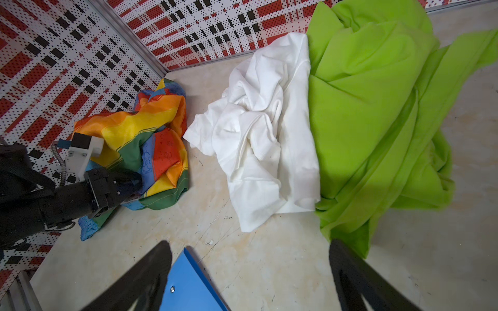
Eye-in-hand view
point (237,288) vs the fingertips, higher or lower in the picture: lower
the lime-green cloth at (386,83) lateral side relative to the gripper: right
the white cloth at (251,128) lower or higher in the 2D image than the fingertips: higher
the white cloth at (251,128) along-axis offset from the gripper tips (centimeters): 15.3
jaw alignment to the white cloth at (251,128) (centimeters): 0.4 right, 1.0 up
